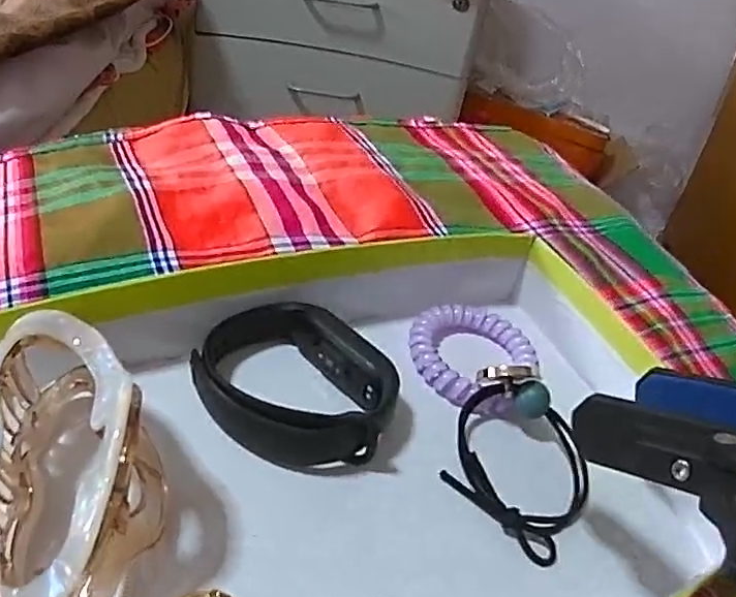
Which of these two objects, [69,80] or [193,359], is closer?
[193,359]

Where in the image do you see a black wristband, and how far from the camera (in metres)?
(296, 385), 0.211 metres

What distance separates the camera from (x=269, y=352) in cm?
22.0

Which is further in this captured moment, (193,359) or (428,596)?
(193,359)

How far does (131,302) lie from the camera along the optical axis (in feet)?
0.63

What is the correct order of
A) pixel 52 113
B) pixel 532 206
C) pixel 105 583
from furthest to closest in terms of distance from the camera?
pixel 52 113 > pixel 532 206 > pixel 105 583

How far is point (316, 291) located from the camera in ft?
0.74

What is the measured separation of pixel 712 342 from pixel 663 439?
205mm

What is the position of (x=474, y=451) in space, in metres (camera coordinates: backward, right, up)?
(-0.199, 0.035, -0.048)

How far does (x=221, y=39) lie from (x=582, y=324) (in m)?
0.77

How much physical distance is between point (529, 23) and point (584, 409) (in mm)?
1074

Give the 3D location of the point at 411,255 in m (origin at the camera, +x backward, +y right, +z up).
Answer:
(-0.243, 0.017, 0.017)

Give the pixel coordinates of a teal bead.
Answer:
(531,400)

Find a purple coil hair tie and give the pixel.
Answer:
(471, 349)

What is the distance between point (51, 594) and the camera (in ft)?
0.35

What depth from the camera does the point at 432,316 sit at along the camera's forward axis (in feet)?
0.81

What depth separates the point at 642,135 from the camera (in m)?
1.33

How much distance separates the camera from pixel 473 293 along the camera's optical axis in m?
0.27

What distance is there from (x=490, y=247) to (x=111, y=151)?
199mm

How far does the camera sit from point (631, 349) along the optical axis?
0.23 meters
